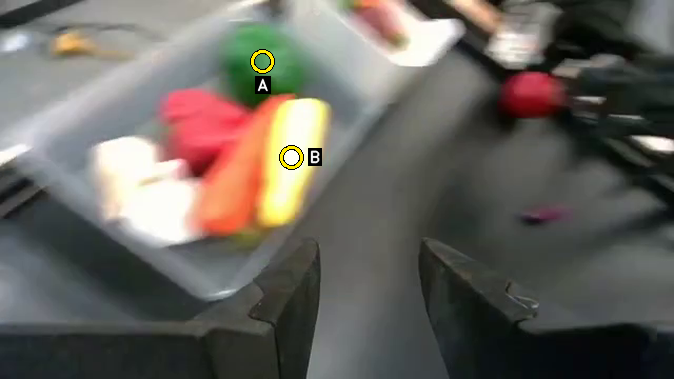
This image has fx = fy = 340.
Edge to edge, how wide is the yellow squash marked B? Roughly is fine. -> 0.05 m
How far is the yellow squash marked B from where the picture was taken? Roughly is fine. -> 0.29 m
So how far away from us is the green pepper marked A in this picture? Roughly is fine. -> 0.32 m
